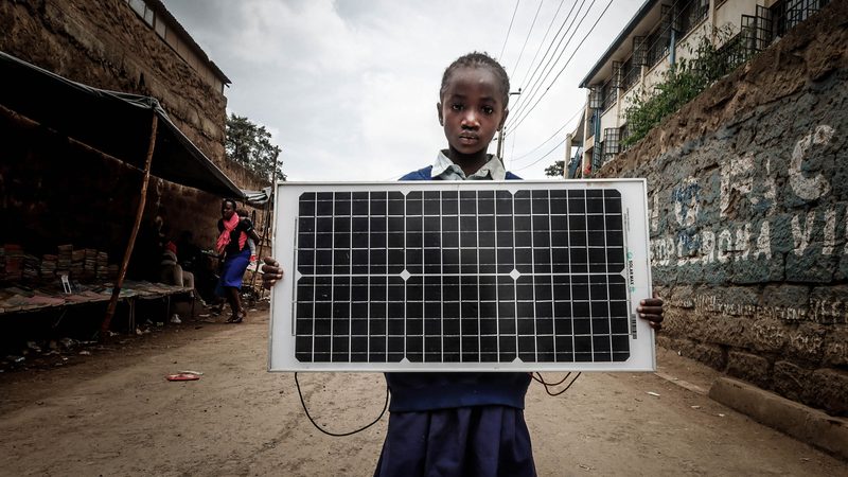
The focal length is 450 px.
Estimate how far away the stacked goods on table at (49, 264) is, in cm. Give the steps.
Edges: (48, 254), (48, 278)
Real size ≈ 34.0 cm
Apparent size = 278 - 254 = 24 px
Depth = focal length × real size / apparent size = 450 × 34.0 / 24 = 637.5 cm
